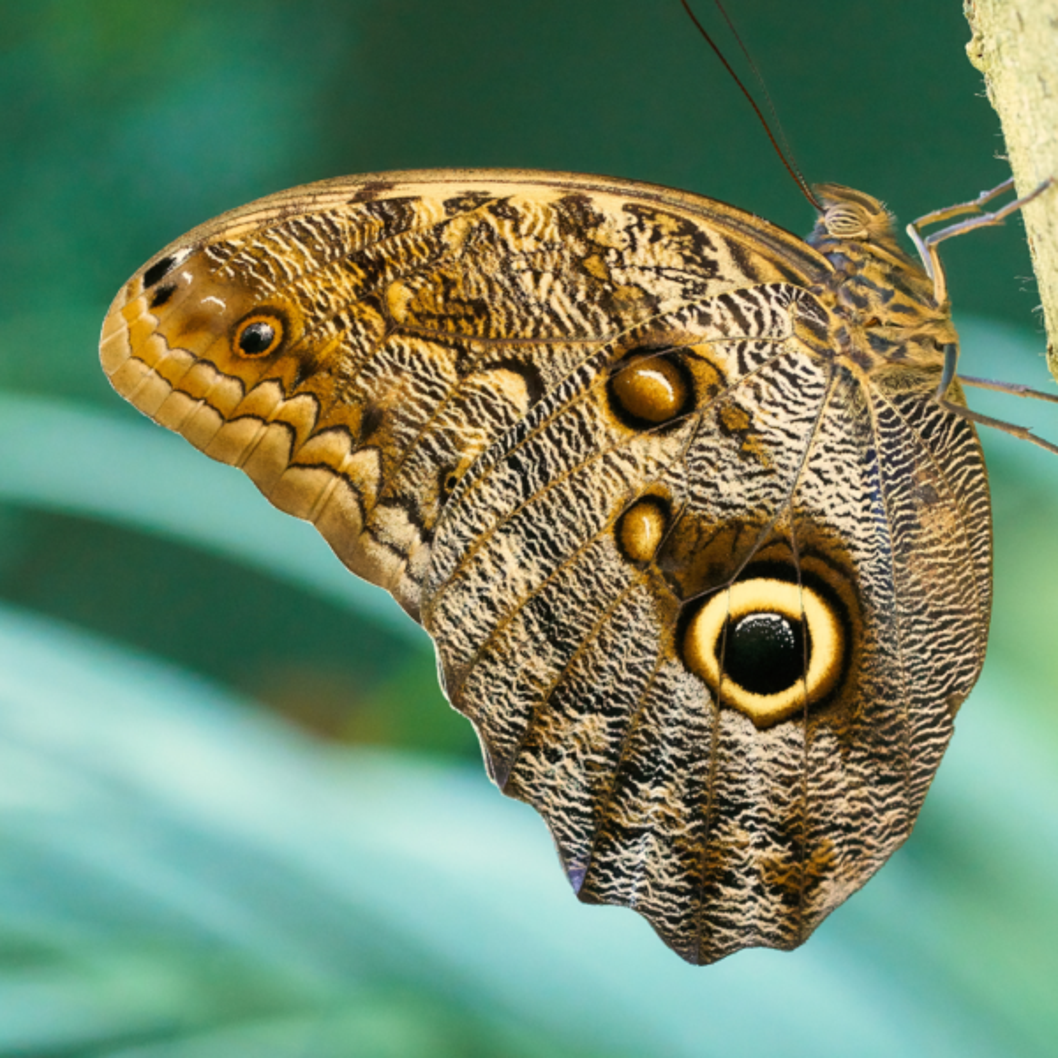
the surface at (x=963, y=533) further than 8 centimeters from cam
Answer in JSON. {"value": true}
What is the depth value of the surface at (x=609, y=651)? [cm] Answer in JSON. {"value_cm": 13.6}
What distance separates the butterfly at (x=616, y=501) from the camera? [cm] Answer in JSON. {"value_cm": 13.5}
If I'm looking through this camera, how far away is the surface at (x=674, y=445)? [cm] Answer in JSON. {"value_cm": 13.3}
Distance of the surface at (x=829, y=547) from the lens? [cm] Answer in JSON. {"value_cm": 13.4}
What is the Euclidean distance between the surface at (x=609, y=651) and the butterfly at (x=616, y=501)? [cm] Answer in JSON. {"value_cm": 1.4}
